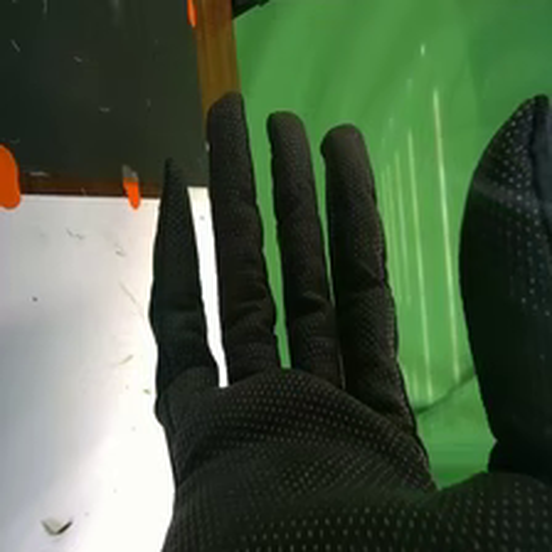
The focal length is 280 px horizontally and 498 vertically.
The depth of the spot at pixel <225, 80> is 43.1 cm.
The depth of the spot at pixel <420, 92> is 110.8 cm.
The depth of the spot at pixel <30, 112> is 16.0 cm.
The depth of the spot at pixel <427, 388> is 119.0 cm.
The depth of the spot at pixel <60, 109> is 17.5 cm.
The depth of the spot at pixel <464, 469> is 115.8 cm.
